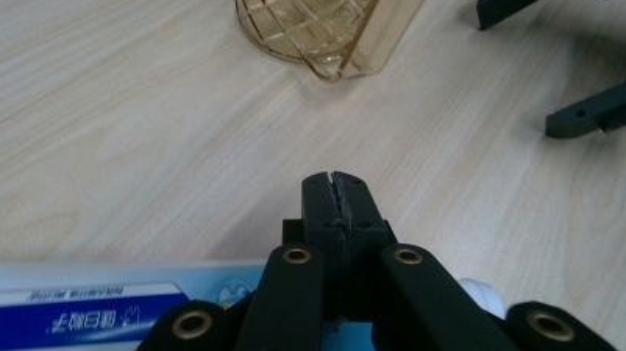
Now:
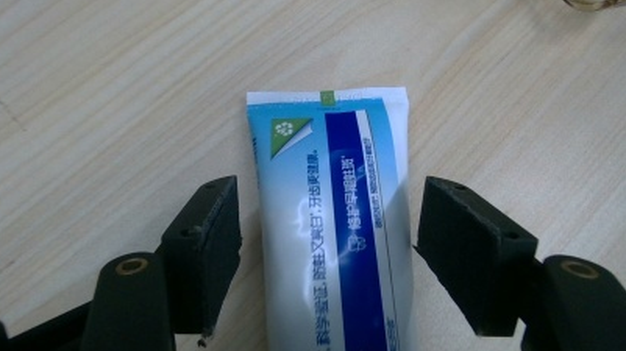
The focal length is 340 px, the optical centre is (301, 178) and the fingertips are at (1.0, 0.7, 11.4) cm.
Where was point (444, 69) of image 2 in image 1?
[213, 136]
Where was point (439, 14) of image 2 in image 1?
[214, 89]
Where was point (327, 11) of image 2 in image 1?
[103, 90]
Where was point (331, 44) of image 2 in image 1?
[102, 120]
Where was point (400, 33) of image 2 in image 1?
[174, 106]
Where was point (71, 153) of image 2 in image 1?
out of view
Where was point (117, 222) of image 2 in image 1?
out of view
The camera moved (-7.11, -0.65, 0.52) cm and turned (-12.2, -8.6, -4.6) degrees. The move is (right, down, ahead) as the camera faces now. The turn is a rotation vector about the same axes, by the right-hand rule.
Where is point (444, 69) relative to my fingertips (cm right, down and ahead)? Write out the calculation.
In image 1: (213, 136)
Lens distortion: small
Corrected for the turn = (213, 136) rotated by (12.2, 8.6, 4.6) degrees = (269, 56)
Shift in x = 269 - 444 = -175 px
Pixels from centre = 269 - 301 = -32 px
Depth = (focal length * move right - pixels from centre * move ahead) / shift = (340 * (-7.11) - (-32) * 0.52) / (-175) = (-2417.4 - (-16.64)) / (-175) = -2400.76 / (-175) = 13.7 cm
Right of the camera = (x - centre x) * depth / focal length = (444 - 301) * 13.7 / 340 = 5.8 cm
Down from the camera = (y - centre y) * depth / focal length = (69 - 178) * 13.7 / 340 = -4.4 cm
Offset = (right, down, depth) - fingertips = (5.8, -4.4, 13.7) - (1.0, 0.7, 11.4) = (4.8, -5.1, 2.3) cm
If I closed now, would that point be between the fingertips? no
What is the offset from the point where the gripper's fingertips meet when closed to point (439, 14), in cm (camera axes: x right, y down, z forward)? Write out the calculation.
In image 1: (214, 89)
Lens distortion: small
Corrected for the turn = (214, 89) rotated by (12.2, 8.6, 4.6) degrees = (273, 4)
Shift in x = 273 - 439 = -166 px
Pixels from centre = 273 - 301 = -28 px
Depth = (focal length * move right - pixels from centre * move ahead) / shift = (340 * (-7.11) - (-28) * 0.52) / (-166) = (-2417.4 - (-14.56)) / (-166) = -2402.84 / (-166) = 14.5 cm
Right of the camera = (x - centre x) * depth / focal length = (439 - 301) * 14.5 / 340 = 5.9 cm
Down from the camera = (y - centre y) * depth / focal length = (14 - 178) * 14.5 / 340 = -7.0 cm
Offset = (right, down, depth) - fingertips = (5.9, -7.0, 14.5) - (1.0, 0.7, 11.4) = (4.9, -7.7, 3.1) cm
If I closed now, would that point be between the fingertips? no
